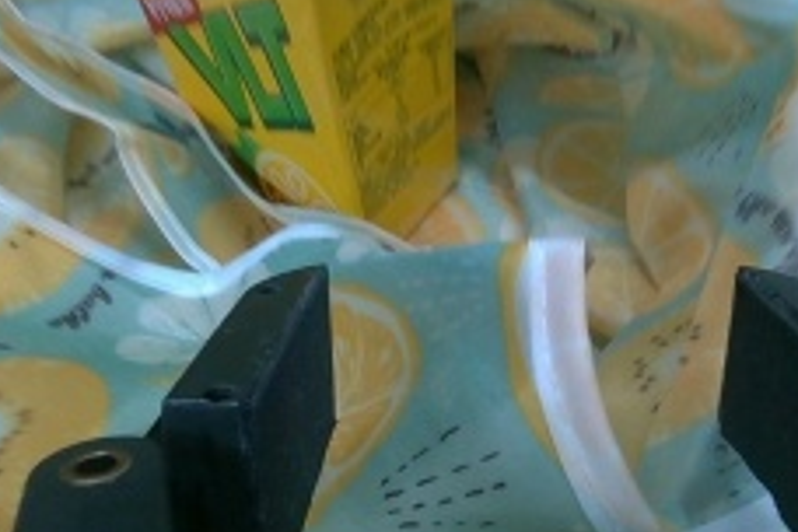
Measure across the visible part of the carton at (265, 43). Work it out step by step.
Real size ≈ 7.0 cm
Endpoints: (159, 43), (453, 43)
Size in pixels = 453 - 159 = 294 px
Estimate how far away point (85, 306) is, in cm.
15.9
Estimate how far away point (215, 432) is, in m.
0.068
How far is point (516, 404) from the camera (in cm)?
12.0
